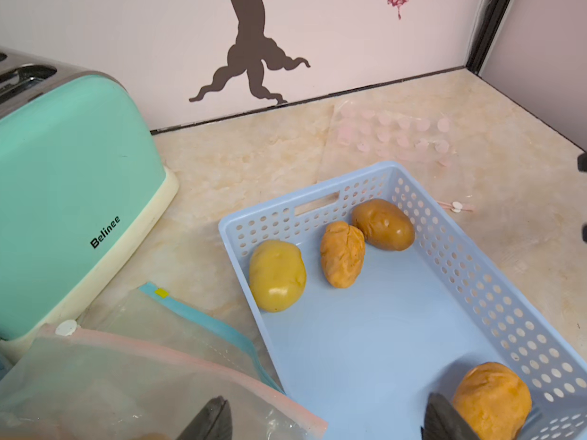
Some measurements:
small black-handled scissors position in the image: can't see any small black-handled scissors
